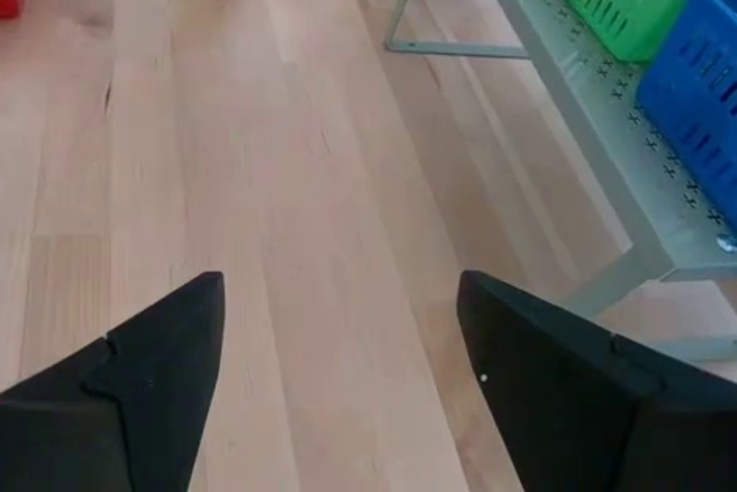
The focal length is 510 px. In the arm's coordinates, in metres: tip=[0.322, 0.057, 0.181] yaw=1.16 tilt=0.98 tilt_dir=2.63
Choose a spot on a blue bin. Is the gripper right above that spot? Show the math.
Blue bin: at (720, 88)
Where the gripper would land: (265, 455)
Offset right in the image: about 0.163 m
Offset up in the image: about 0.108 m
Image right, in the arm's axes = (cos(yaw), sin(yaw)) = (cos(1.16), sin(1.16)) = (0.399, 0.917)
Image up, in the arm's axes = (-sin(yaw), cos(yaw)) = (-0.917, 0.399)
Move = offset right * image right + offset up * image up = 0.163 * (0.399, 0.917) + 0.108 * (-0.917, 0.399) = (-0.034, 0.193) m
New position = tip + move = (0.322, 0.057) + (-0.034, 0.193) = (0.288, 0.250) m
Length of the move = sqrt((-0.034)^2 + 0.193^2) = 0.196 m
Lined up (within 0.02 m)? 0.196 >= 0.02, so no
